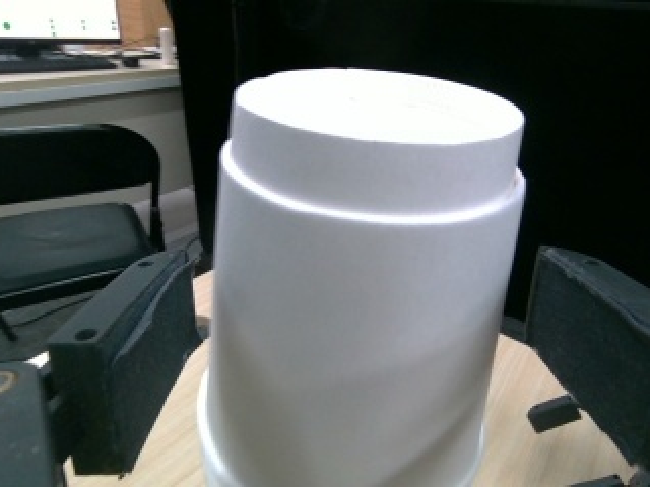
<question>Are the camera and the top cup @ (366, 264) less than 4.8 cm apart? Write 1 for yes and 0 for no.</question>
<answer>0</answer>
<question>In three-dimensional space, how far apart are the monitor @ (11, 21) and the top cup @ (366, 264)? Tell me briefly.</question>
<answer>Looks like 187.6 cm.</answer>
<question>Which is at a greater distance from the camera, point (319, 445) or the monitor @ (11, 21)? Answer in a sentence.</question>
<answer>The more distant is the monitor @ (11, 21).</answer>
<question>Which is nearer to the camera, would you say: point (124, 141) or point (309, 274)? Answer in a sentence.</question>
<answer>Point (309, 274) is nearer the lens.</answer>
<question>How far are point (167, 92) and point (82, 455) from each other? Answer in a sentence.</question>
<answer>That's roughly 178.3 cm.</answer>
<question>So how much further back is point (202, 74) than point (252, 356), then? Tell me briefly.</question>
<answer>132.5 cm, approximately.</answer>
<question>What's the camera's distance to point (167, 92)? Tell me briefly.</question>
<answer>Approximately 165.2 cm.</answer>
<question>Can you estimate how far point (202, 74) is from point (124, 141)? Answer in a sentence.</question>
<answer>They're about 62.1 cm apart.</answer>
